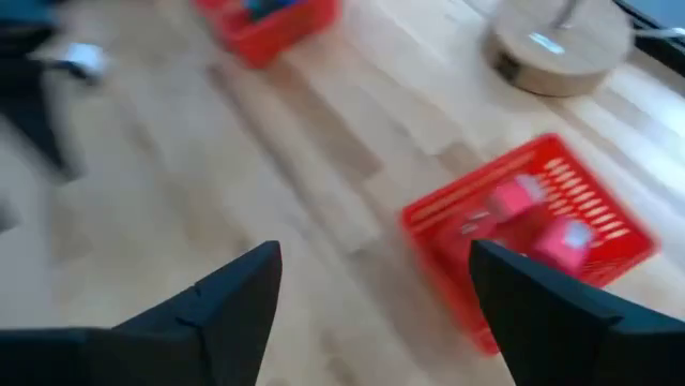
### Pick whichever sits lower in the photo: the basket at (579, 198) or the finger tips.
the finger tips

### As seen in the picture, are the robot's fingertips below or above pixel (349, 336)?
above

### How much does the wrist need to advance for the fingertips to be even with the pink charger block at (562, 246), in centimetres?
~14.2cm

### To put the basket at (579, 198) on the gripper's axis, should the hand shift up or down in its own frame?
down

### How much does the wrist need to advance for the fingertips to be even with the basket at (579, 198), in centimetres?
~16.4cm

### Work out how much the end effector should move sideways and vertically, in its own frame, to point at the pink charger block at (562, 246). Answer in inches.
6.1in to the right; 3.0in down

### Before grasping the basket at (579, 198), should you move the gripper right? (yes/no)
yes

